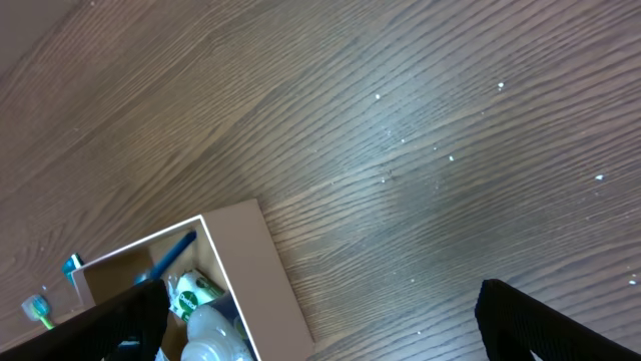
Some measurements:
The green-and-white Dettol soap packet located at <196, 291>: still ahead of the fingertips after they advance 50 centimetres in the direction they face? no
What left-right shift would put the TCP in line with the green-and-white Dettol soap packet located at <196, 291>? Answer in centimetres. Something like 14.7 centimetres to the left.
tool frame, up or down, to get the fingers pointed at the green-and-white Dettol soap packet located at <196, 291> The gripper should go down.
